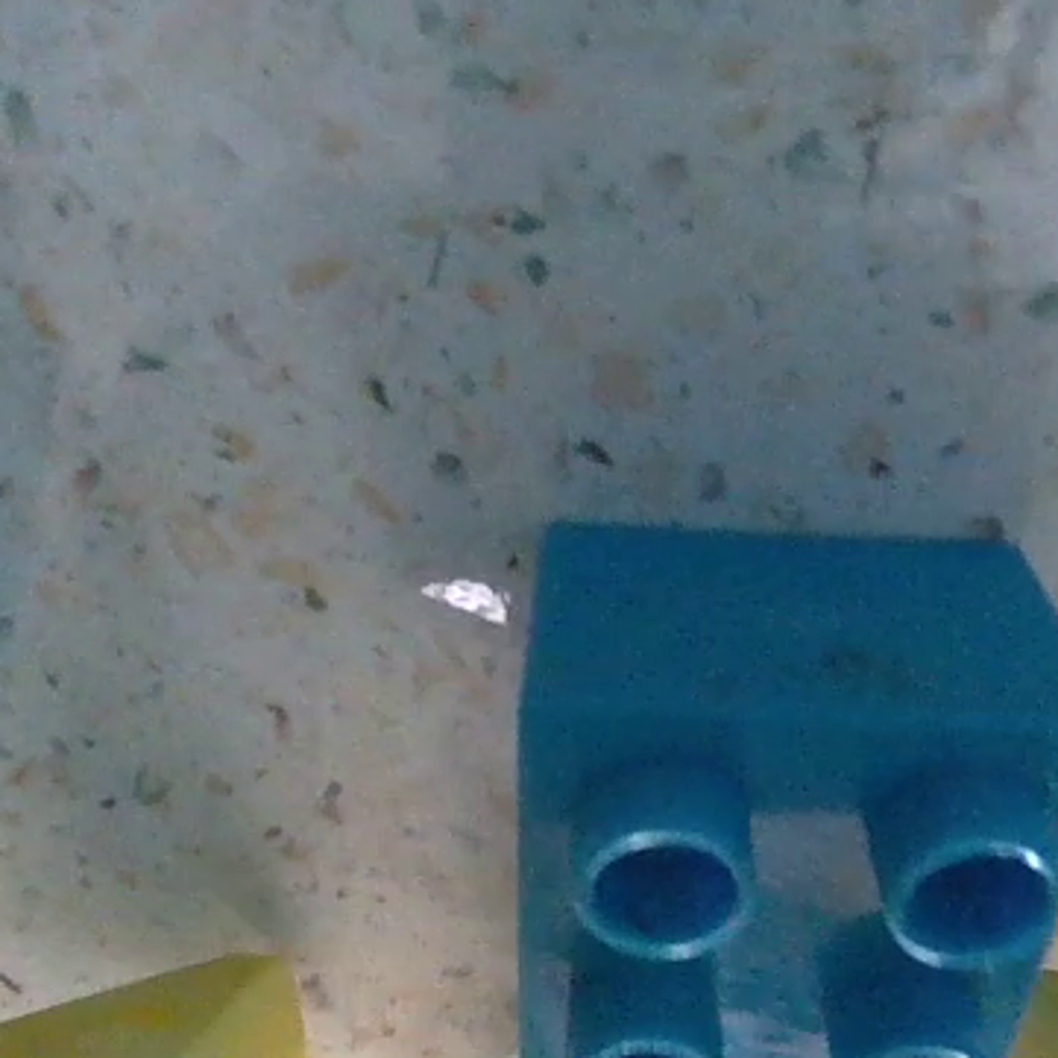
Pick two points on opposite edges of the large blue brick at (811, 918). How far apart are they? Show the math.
Actual size ≈ 2.9 cm
Edges: (520, 918), (1056, 918)
Size in the image = 1056 - 520 = 536 px
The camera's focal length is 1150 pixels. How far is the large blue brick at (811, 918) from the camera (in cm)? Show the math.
Distance from the camera = focal length * actual size / size in the image = 1150 * 2.9 / 536 = 6.2 cm
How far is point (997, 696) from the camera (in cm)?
6.0
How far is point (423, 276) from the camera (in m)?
0.065
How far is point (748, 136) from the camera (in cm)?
6.1
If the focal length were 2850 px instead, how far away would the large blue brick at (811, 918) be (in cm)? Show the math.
Distance from the camera = focal length * actual size / size in the image = 2850 * 2.9 / 536 = 15.4 cm
